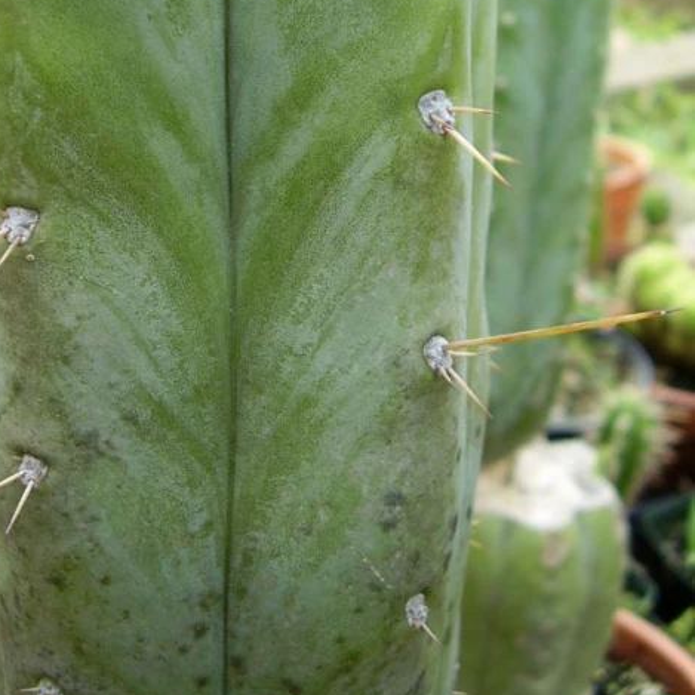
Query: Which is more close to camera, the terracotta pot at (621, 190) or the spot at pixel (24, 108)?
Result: the spot at pixel (24, 108)
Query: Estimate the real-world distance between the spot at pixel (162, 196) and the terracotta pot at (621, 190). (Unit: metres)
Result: about 1.025 metres
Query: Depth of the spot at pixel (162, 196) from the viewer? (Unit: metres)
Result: about 0.573 metres
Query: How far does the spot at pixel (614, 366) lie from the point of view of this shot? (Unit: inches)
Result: about 54.5 inches
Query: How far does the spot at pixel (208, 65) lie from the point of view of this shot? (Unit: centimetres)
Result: about 57.0 centimetres
